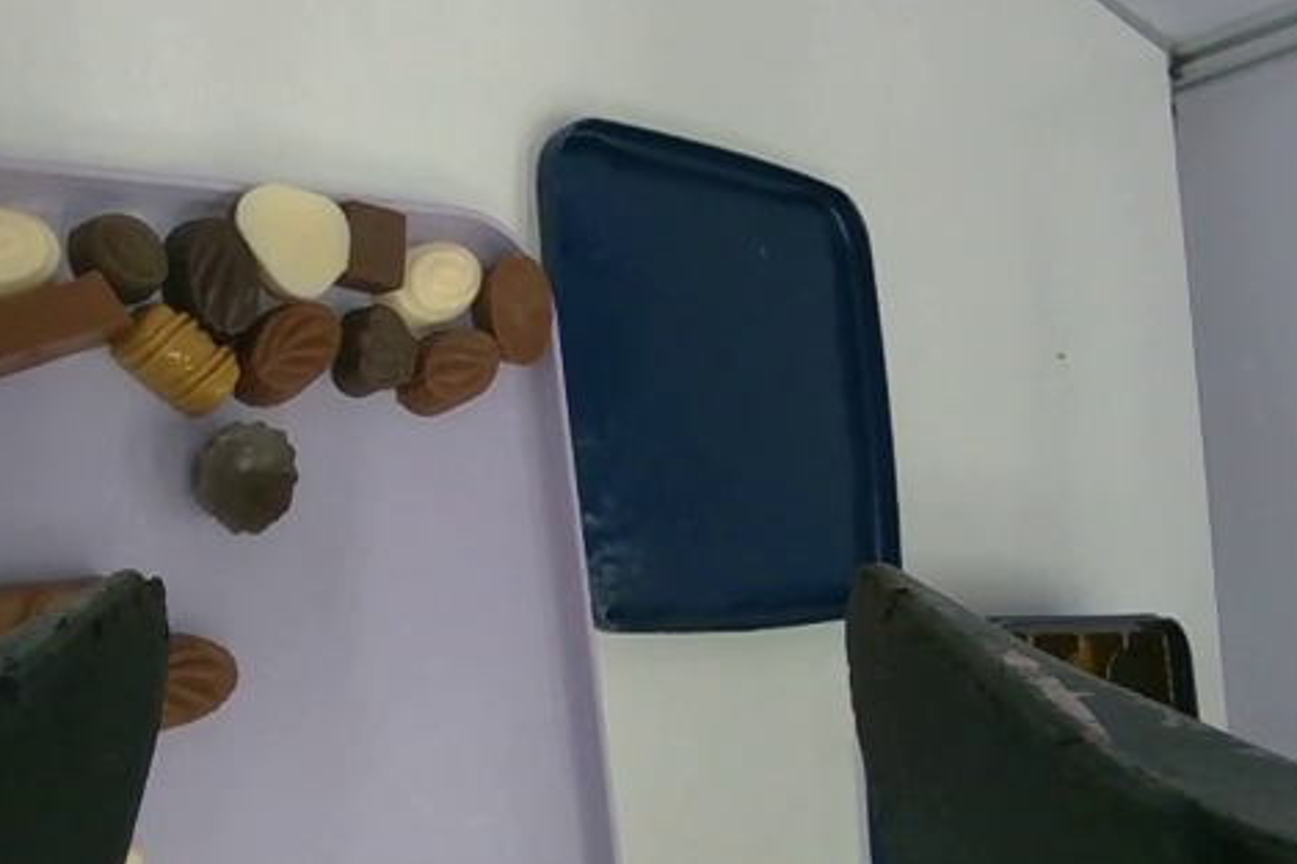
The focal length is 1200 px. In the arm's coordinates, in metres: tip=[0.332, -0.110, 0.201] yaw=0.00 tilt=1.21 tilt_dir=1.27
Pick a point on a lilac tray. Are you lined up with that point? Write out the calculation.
Lilac tray: at (373, 837)
Where the gripper would land if lowered vertically: (43, 651)
Error right in the image ~ 0.097 m
Error up in the image ~ -0.050 m
Image right, in the arm's axes = (cos(yaw), sin(yaw)) = (cos(0.00), sin(0.00)) = (1.000, 0.000)
Image up, in the arm's axes = (-sin(yaw), cos(yaw)) = (0.000, 1.000)
Move = error right * image right + error up * image up = 0.097 * (1.000, 0.000) + (-0.050) * (0.000, 1.000) = (0.097, -0.050) m
New position = tip + move = (0.332, -0.110) + (0.097, -0.050) = (0.429, -0.160) m
Length of the move = sqrt(0.097**2 + (-0.050)**2) = 0.109 m
Lined up (within 0.02 m)? 0.109 >= 0.02, so no
